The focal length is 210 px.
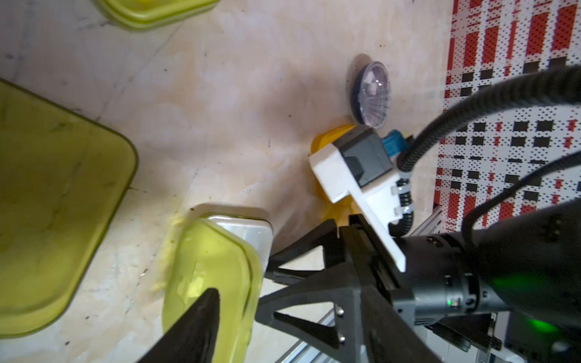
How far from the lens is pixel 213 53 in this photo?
14.5cm

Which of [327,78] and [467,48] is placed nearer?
[327,78]

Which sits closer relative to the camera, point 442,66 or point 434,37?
point 434,37

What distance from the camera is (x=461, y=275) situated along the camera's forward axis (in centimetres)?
14.6

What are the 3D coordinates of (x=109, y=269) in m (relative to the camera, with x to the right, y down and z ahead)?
(-0.106, 0.048, 0.126)

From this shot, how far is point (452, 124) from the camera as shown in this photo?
0.100 m

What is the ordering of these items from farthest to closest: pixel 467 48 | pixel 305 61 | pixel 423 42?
pixel 467 48 > pixel 423 42 > pixel 305 61

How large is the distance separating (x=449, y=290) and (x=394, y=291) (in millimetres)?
48

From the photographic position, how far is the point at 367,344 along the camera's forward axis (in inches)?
3.48

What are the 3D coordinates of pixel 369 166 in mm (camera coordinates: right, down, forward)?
(49, -9, 132)

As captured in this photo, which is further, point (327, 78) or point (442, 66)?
point (442, 66)

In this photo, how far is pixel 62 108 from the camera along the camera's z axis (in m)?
0.102

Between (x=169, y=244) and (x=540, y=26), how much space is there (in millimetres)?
710

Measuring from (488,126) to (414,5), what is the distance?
0.346 meters

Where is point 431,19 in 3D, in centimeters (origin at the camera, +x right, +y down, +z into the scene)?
(25.1, -27.0, 37.9)

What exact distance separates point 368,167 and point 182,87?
127mm

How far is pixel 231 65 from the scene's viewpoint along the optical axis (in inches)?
6.09

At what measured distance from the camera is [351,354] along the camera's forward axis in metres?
0.140

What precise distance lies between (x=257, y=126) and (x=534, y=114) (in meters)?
0.603

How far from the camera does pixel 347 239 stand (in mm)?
175

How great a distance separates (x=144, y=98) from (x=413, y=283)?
0.665ft

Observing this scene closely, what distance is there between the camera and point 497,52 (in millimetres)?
465

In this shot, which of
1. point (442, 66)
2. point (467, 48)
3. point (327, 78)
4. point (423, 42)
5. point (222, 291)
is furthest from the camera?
point (467, 48)
